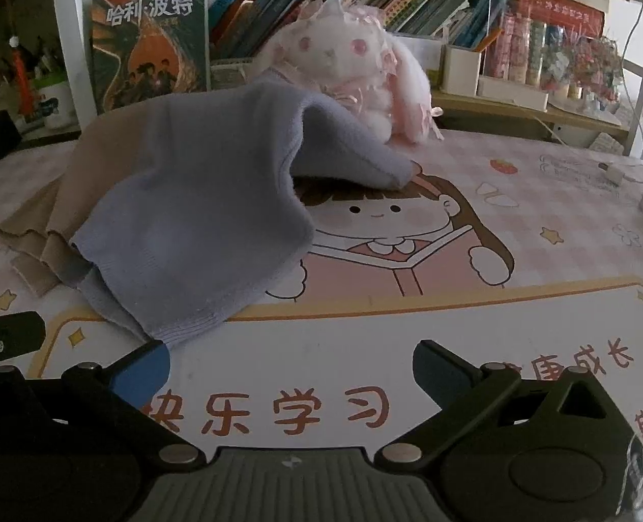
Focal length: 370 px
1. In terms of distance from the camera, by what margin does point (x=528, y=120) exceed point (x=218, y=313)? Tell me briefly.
The depth of point (x=528, y=120) exceeds that of point (x=218, y=313) by 11.4 in.
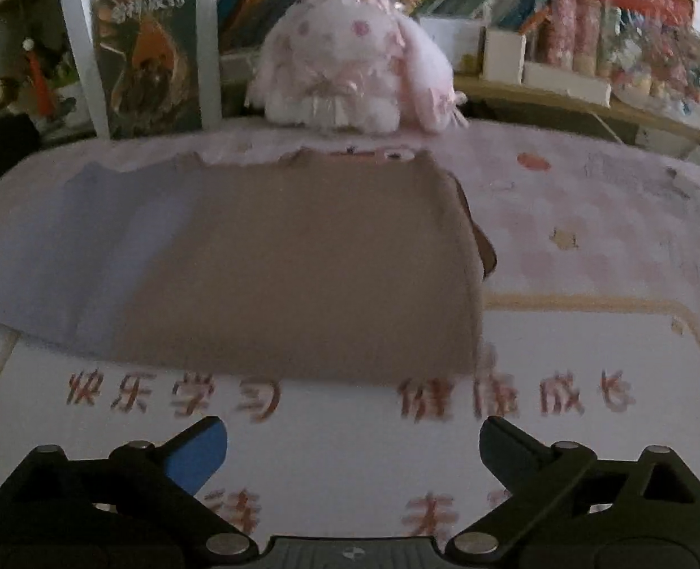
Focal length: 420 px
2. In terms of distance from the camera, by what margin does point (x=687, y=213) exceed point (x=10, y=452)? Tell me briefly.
The depth of point (x=687, y=213) exceeds that of point (x=10, y=452) by 6.6 in.
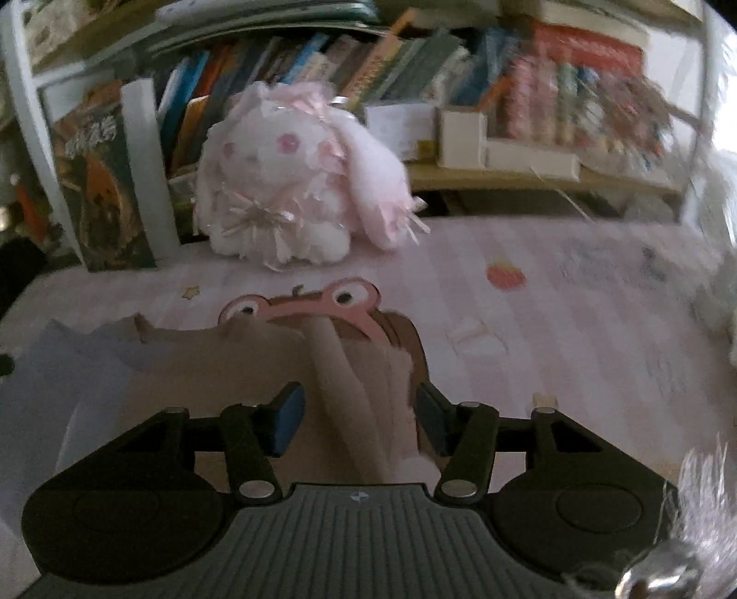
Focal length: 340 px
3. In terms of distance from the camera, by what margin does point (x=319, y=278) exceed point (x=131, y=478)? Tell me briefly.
The depth of point (x=319, y=278) exceeds that of point (x=131, y=478) by 10.2 in.
